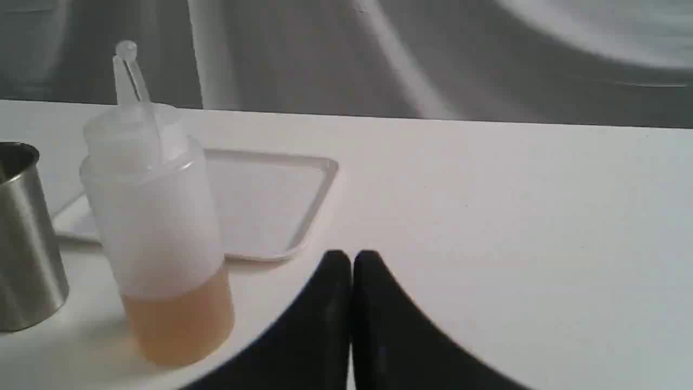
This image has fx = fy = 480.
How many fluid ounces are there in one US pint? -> 16 US fluid ounces
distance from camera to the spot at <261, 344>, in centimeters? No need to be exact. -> about 7cm
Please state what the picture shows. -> The picture shows a white table holding a metallic cup, a translucent squeeze bottle partly filled with amber liquid, and a shallow pale tray, with a black gripper in the foreground and grey material behind.
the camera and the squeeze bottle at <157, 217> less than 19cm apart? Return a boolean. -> false
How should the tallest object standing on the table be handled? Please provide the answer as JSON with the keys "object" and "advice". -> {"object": "squeeze bottle", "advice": "Grip the body gently and keep it upright so that the liquid is not squeezed out of the nozzle."}
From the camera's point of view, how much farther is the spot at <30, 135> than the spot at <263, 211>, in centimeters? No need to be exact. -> about 17cm
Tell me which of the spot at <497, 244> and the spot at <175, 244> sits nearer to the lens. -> the spot at <175, 244>
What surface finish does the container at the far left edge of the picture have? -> Smooth, shiny metallic finish
